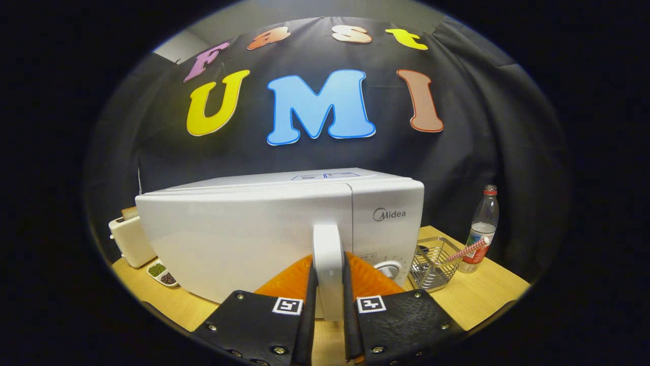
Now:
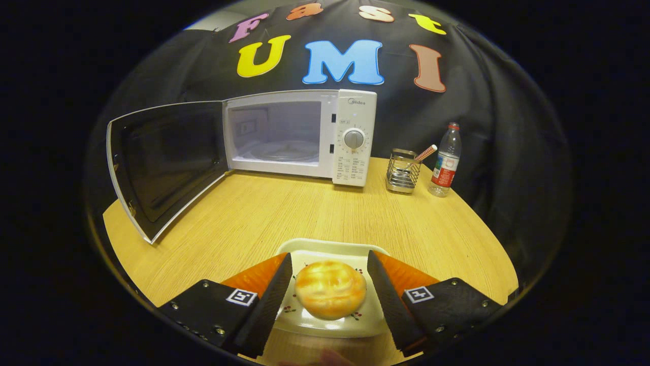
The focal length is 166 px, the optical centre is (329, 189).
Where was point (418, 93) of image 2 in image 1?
[416, 138]
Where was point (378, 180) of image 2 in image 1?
hidden
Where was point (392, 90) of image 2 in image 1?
[387, 140]
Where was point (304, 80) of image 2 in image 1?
[270, 140]
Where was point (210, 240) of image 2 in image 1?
out of view
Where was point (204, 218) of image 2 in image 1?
out of view
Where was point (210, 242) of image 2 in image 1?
out of view
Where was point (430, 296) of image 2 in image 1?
on the gripper
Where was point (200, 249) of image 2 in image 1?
out of view
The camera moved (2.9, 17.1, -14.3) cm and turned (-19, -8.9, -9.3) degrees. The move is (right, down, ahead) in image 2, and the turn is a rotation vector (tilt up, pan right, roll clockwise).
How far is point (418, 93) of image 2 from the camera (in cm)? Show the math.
In image 1: (416, 138)
Lens distortion: too large to triangulate
Depth ≈ 47.1 cm
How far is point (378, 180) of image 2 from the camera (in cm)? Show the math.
In image 1: hidden, so can't triangulate
Depth ≈ 45.3 cm
